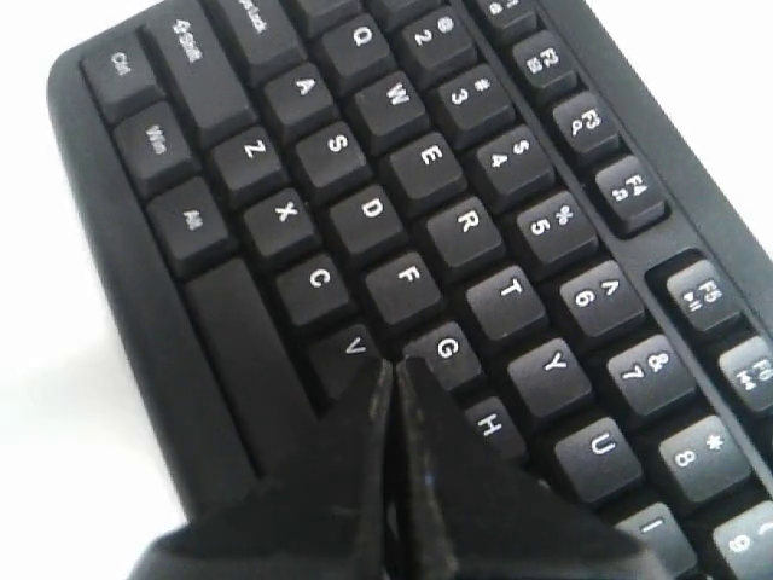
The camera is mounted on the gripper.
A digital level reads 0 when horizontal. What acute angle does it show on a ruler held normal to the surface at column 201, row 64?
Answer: around 86°
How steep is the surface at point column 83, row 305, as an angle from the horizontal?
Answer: around 0°
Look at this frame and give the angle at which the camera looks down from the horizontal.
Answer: around 80°
